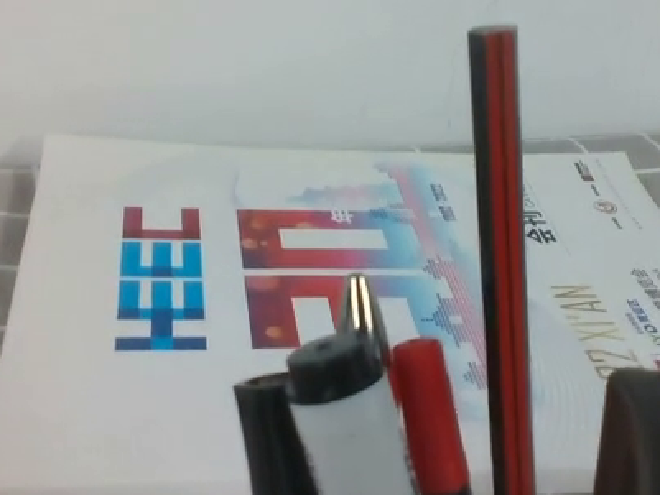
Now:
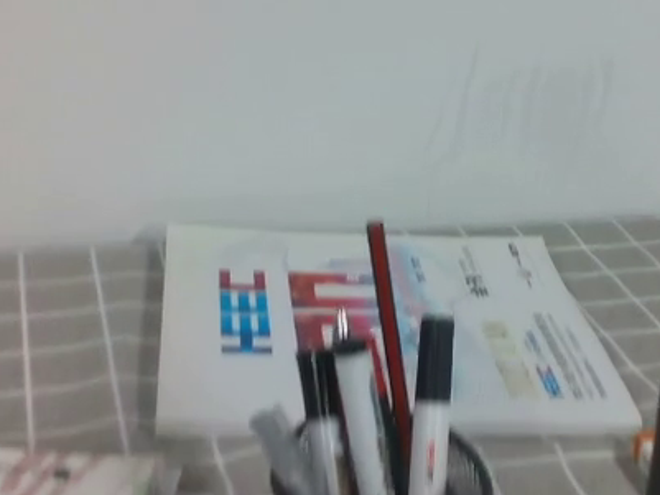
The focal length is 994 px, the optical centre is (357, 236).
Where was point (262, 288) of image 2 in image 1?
[194, 237]
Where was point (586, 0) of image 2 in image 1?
out of view
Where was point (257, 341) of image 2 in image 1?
[181, 327]
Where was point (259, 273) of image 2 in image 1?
[190, 212]
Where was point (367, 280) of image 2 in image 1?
[364, 220]
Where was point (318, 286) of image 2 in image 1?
[286, 232]
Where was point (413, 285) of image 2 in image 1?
[438, 226]
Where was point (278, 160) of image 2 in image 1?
[219, 33]
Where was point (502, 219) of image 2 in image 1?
[559, 129]
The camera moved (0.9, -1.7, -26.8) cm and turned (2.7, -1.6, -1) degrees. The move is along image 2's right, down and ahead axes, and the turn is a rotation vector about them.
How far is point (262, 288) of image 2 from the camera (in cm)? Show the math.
Same point in image 1: (194, 237)
Lens distortion: small
Corrected for the turn = (194, 237) rotated by (-2.7, 1.6, 1) degrees = (222, 281)
Disparity in x = 222 - 262 = -40 px
Pixels from centre = 222 - 357 = -135 px
Depth = (focal length · move right - pixels from centre · move ahead) / disparity = (994 · 0.9 - (-135) · (-26.8)) / (-40) = (894.6 - 3618) / (-40) = -2723.4 / (-40) = 68.1 cm
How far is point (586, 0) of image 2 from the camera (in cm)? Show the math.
Same point in image 1: out of view, so can't triangulate
Depth ≈ 72.6 cm
